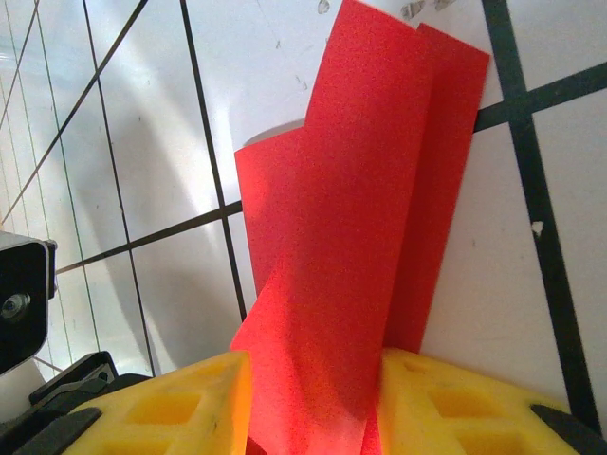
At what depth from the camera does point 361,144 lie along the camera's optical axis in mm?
84

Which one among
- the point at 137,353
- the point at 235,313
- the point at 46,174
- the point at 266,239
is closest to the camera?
the point at 266,239

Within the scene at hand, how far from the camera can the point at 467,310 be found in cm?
7.8

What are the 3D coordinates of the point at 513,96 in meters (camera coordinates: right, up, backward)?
(0.038, 0.025, -0.068)

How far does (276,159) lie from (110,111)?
5.60 inches

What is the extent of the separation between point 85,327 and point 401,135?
0.310 metres

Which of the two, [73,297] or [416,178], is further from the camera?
[73,297]

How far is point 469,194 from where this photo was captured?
7.5 centimetres

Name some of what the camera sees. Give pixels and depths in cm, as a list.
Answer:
- red paper sheet (351, 237): 8.8 cm

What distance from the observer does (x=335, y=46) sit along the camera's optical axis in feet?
0.284

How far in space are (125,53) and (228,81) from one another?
0.090 meters

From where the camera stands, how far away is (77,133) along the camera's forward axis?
252 mm

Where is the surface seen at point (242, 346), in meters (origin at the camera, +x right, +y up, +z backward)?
(-0.018, -0.035, -0.113)

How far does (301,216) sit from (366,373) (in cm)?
4.2

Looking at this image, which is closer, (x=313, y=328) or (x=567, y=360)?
(x=567, y=360)

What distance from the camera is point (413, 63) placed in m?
0.076

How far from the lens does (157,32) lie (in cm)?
15.6

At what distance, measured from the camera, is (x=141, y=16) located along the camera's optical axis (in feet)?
0.540
